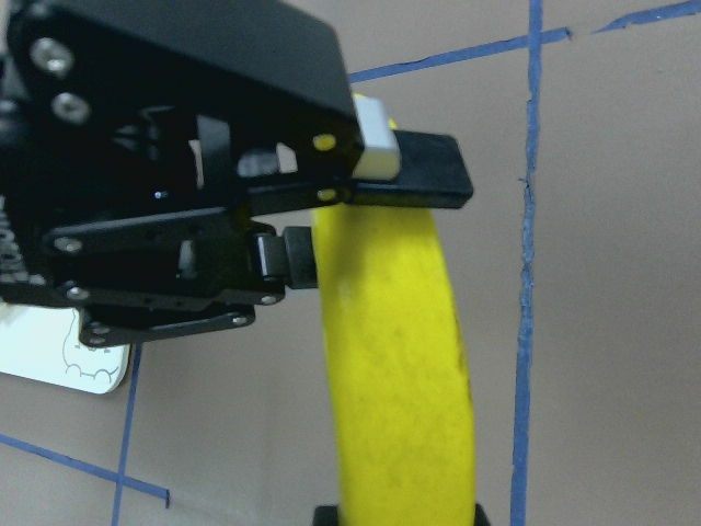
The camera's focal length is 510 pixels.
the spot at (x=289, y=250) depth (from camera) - 168 mm
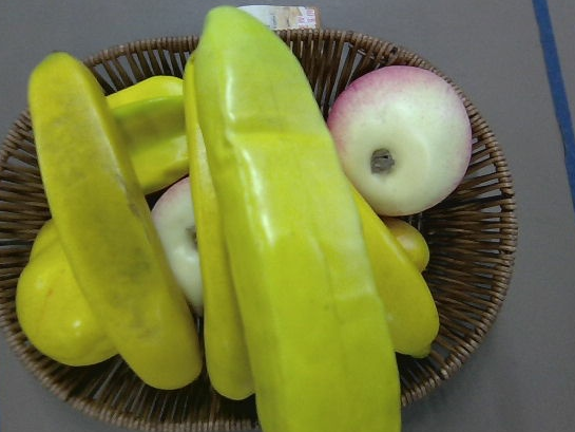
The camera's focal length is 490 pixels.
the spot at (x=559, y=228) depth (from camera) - 326 mm
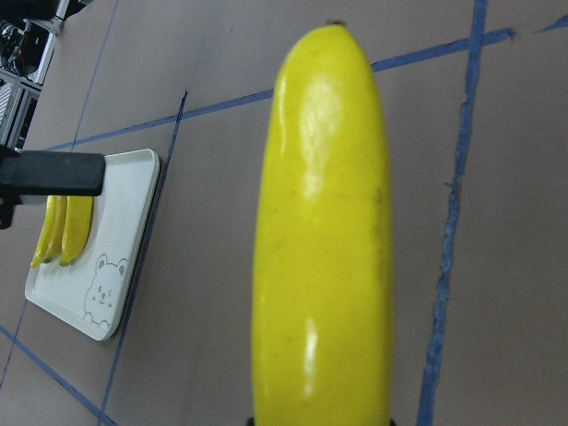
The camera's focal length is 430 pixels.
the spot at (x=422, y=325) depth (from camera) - 283 mm
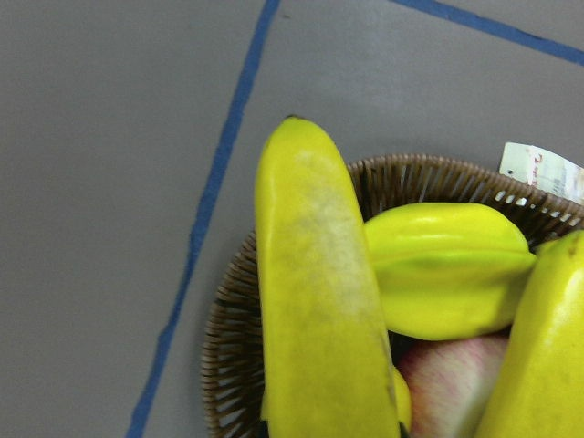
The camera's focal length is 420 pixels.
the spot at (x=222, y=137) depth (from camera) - 271 mm
